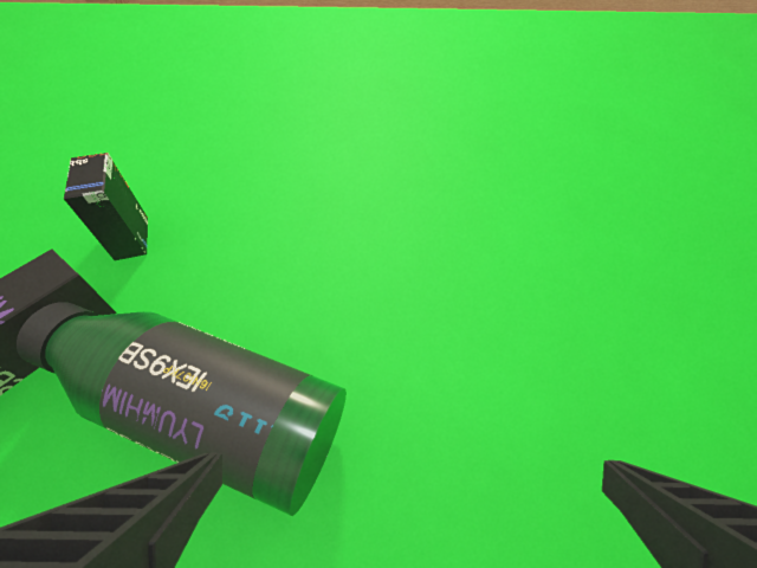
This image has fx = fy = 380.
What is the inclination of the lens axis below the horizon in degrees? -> 55
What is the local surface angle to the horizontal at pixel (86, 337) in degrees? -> 24
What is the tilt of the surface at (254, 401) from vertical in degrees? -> 86
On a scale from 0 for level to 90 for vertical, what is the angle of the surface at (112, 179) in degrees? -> 90
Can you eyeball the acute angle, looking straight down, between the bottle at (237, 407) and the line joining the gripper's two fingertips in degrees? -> 20
